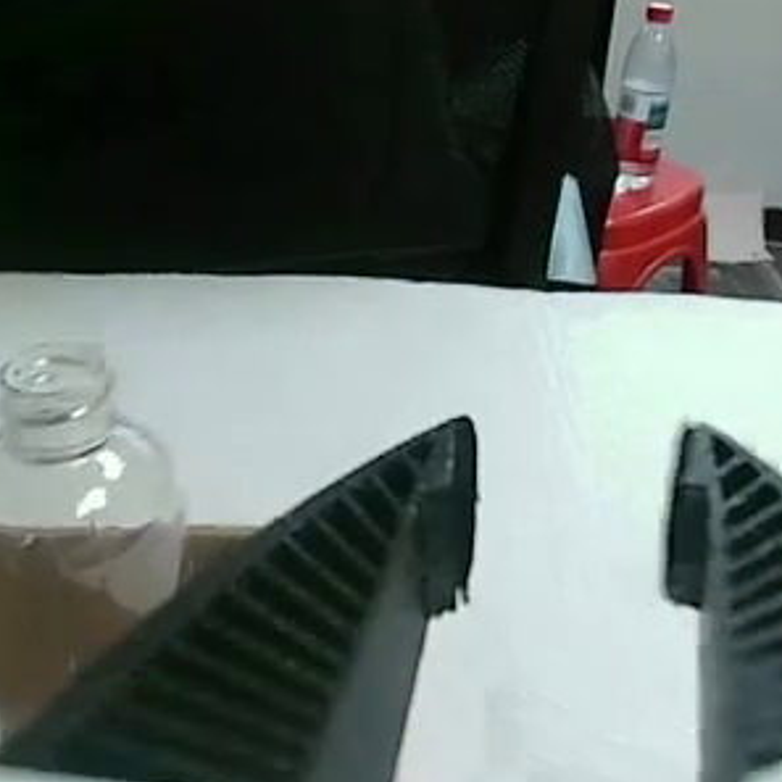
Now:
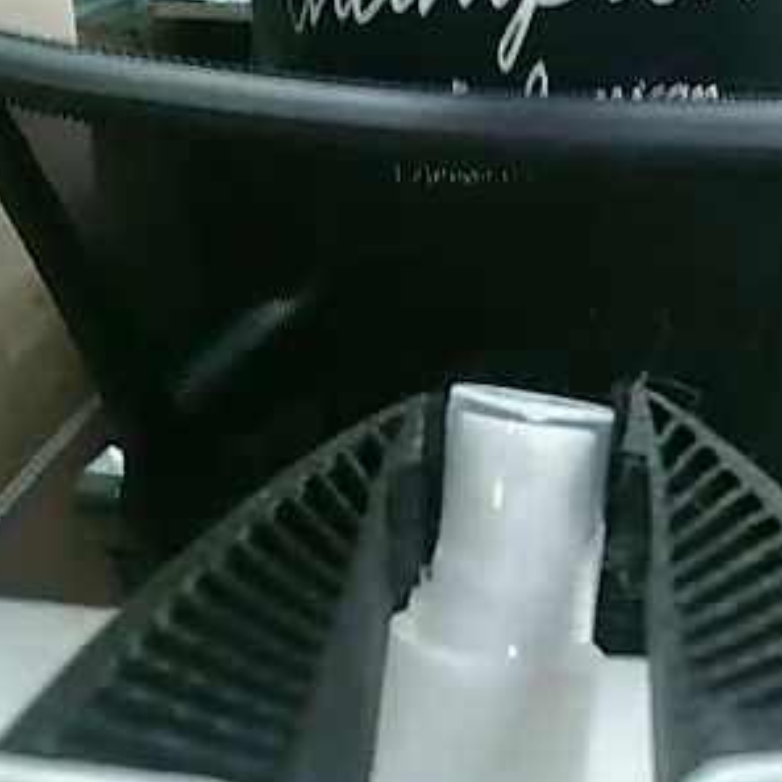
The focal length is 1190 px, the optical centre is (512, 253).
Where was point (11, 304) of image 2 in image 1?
out of view
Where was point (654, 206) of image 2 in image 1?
out of view
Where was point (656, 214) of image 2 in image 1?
out of view
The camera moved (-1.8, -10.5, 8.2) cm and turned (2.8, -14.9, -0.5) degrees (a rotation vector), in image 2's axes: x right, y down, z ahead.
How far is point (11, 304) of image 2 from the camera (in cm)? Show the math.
Same point in image 1: out of view, so can't triangulate
Estimated depth ≈ 129.5 cm
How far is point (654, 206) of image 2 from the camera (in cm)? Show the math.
Same point in image 1: out of view, so can't triangulate
Estimated depth ≈ 45.1 cm
